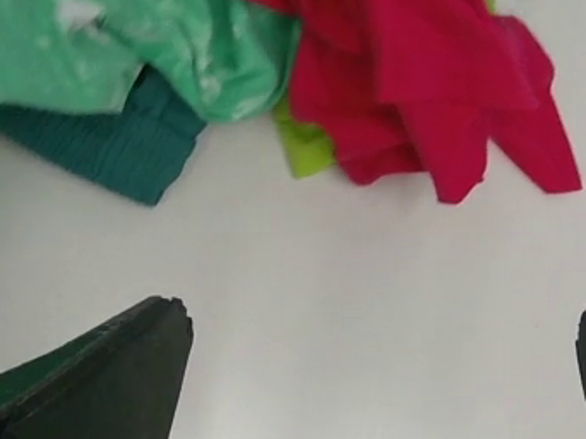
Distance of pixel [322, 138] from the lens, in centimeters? 43.7 cm
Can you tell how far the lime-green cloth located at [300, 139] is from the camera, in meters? 0.437 m
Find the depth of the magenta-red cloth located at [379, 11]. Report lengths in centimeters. 32.2 cm
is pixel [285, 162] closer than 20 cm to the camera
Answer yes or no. no
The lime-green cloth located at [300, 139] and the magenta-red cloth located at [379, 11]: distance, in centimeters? 13.0 cm
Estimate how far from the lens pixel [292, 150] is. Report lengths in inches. 17.3 in
